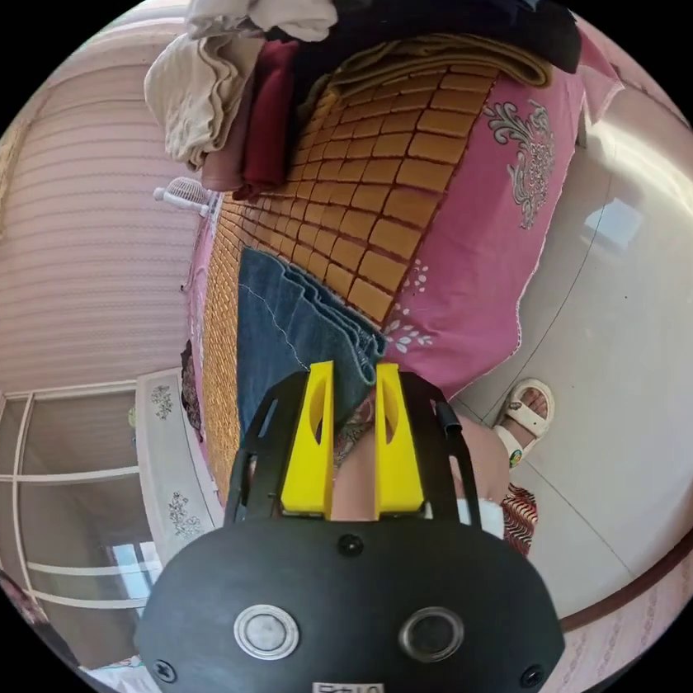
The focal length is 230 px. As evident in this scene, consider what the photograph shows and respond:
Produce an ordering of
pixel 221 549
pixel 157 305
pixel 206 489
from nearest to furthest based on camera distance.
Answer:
pixel 221 549 → pixel 206 489 → pixel 157 305

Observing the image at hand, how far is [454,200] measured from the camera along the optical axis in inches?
4.44

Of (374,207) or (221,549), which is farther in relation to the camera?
(374,207)

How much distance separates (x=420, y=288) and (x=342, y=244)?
7.1cm

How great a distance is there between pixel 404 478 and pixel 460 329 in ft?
0.458

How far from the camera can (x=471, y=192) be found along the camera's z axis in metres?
0.111

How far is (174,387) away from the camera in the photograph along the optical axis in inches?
64.74

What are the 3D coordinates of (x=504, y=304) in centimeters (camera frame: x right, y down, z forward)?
(17.0, -4.8, 21.3)

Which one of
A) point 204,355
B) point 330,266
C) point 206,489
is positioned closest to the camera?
point 330,266

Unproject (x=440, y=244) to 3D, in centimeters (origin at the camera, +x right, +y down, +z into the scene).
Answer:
(5.7, -6.3, 12.7)

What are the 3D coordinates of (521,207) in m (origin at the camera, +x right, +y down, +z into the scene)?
(0.138, -0.115, 0.134)

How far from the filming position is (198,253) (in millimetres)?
1013

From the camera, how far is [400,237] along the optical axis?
0.435 ft

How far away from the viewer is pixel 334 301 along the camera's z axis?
170mm

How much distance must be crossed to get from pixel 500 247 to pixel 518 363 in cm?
42.2

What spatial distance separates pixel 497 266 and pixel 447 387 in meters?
0.118

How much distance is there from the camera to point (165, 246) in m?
1.283

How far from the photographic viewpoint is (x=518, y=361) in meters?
0.442

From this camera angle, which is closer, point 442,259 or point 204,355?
point 442,259

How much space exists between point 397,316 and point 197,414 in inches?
57.97

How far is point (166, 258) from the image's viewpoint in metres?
1.334

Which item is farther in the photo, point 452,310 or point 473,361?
point 473,361

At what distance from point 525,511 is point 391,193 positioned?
0.605 metres
